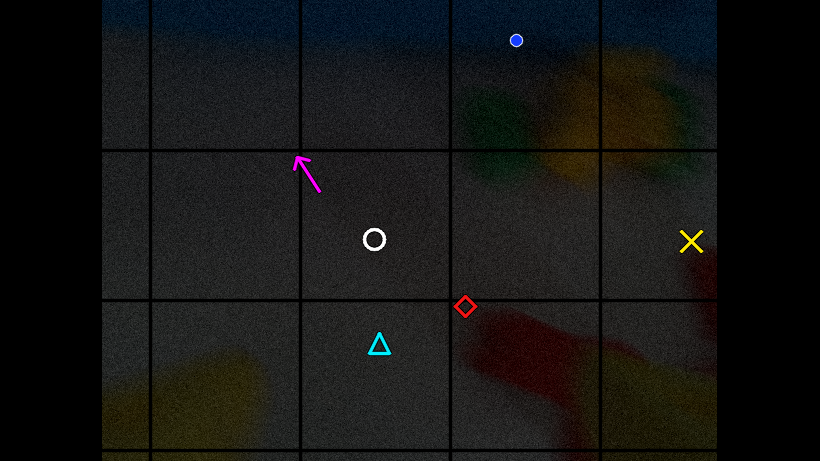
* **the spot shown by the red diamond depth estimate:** 20.2 centimetres
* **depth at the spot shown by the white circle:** 19.7 centimetres
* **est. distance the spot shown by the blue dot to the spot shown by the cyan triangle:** 18.5 centimetres
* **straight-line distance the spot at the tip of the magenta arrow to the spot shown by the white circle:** 5.8 centimetres
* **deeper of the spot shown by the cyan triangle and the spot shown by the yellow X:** The spot shown by the yellow X
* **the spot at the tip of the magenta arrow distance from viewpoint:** 19.5 centimetres
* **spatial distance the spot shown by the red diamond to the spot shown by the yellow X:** 17.7 centimetres
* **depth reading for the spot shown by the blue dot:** 21.7 centimetres
